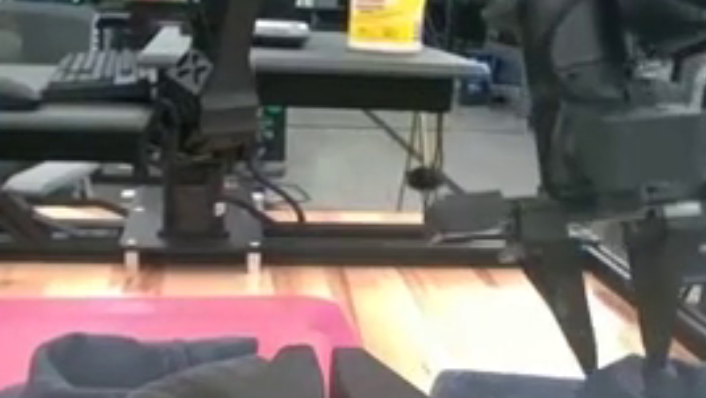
Operator: I'm trying to figure out if the point at 425,43 or the point at 591,83 is closer to the camera. Which?
Robot: The point at 591,83.
Operator: Hey, which is nearer the camera, the point at 649,48 or the point at 188,125?
Robot: The point at 649,48.
Operator: In this picture, how far from the camera is the point at 409,359? No need to be exact.
Robot: 61 centimetres.
Operator: Does the point at 104,93 lie farther from the camera than the point at 464,270?
Robot: Yes.
Operator: How long would a straight line from the point at 188,125 to the point at 591,83 be? No need to be exact.
Robot: 37 centimetres.
Operator: How far apart, point to point, are the point at 409,359 and the point at 104,93? No need to be exact.
Robot: 70 centimetres.
